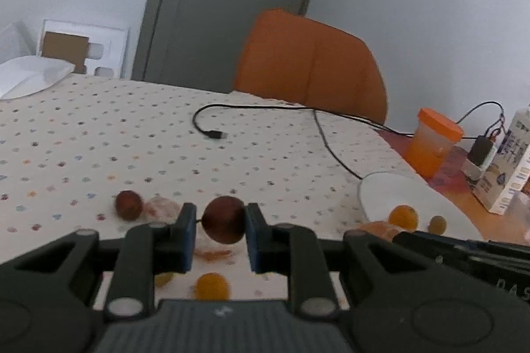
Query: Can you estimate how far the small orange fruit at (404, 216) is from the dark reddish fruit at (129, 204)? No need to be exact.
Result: 29 cm.
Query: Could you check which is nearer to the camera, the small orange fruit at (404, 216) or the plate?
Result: The small orange fruit.
